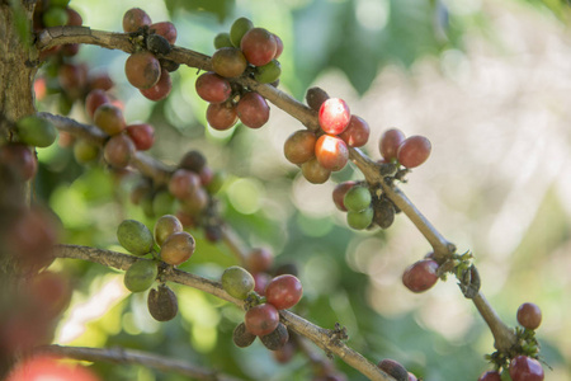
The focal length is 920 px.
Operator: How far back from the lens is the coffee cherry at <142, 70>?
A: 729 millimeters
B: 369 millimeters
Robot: B: 369 millimeters
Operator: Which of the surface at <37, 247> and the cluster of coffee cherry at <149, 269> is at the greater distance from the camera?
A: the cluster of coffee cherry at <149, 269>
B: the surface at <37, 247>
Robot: A: the cluster of coffee cherry at <149, 269>
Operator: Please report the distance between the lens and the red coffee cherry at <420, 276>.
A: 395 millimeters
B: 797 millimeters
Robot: A: 395 millimeters
